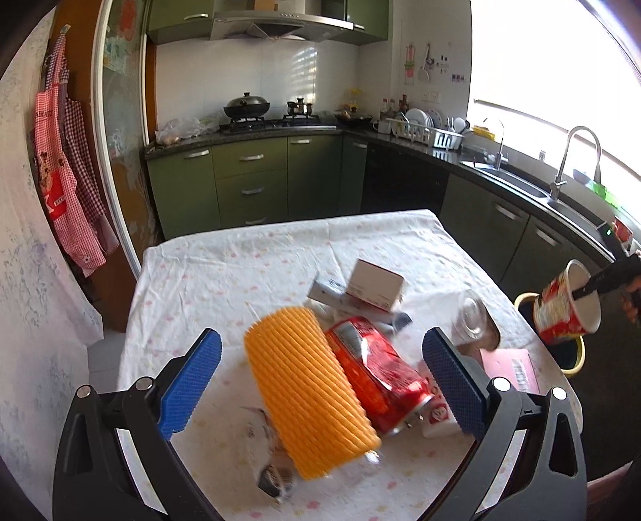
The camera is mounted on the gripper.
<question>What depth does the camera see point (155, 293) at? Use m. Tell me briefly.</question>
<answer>Point (155, 293) lies at roughly 0.312 meters from the camera.</answer>
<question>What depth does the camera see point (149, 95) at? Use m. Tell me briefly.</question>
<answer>Point (149, 95) lies at roughly 1.043 meters from the camera.</answer>
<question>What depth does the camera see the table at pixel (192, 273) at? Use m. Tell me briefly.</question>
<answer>The table at pixel (192, 273) lies at roughly 0.352 meters from the camera.</answer>
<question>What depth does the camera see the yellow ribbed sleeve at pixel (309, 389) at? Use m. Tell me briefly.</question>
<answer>The yellow ribbed sleeve at pixel (309, 389) lies at roughly 0.145 meters from the camera.</answer>
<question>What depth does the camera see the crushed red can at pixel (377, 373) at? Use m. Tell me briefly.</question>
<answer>The crushed red can at pixel (377, 373) lies at roughly 0.175 meters from the camera.</answer>
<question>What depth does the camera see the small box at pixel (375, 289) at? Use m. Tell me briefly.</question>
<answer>The small box at pixel (375, 289) lies at roughly 0.228 meters from the camera.</answer>
